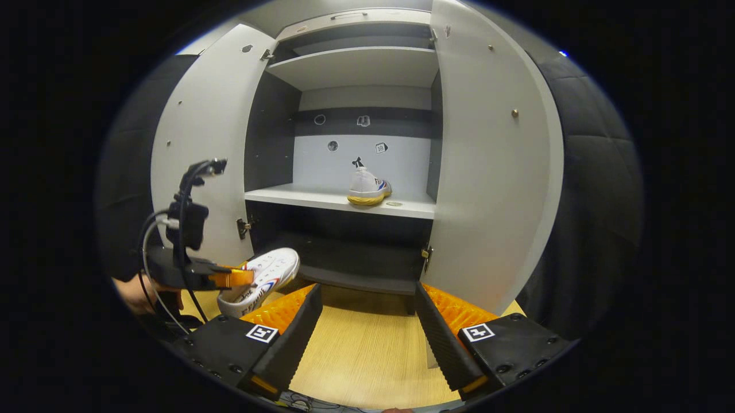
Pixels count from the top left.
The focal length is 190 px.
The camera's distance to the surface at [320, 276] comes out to 396 mm.
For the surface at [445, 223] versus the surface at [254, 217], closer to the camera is the surface at [445, 223].
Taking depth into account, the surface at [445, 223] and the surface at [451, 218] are 22 mm apart.
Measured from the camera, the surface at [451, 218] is 259 mm away.
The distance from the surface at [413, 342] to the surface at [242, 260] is 487 mm.
